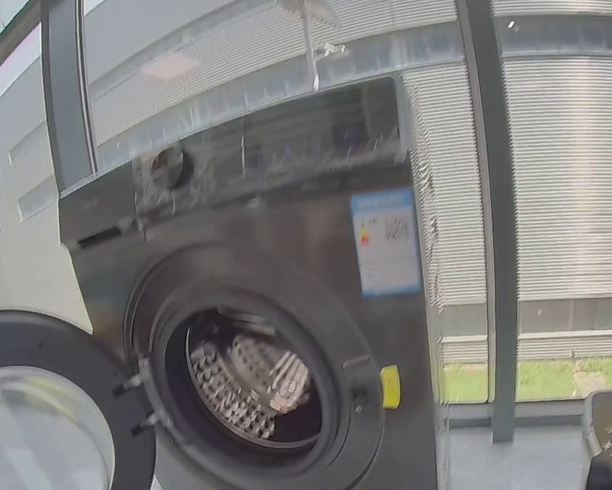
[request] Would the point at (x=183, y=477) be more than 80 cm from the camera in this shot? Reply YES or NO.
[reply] NO
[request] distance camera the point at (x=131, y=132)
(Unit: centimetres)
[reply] 136.9
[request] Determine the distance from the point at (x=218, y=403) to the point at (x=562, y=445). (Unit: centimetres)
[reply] 94.4
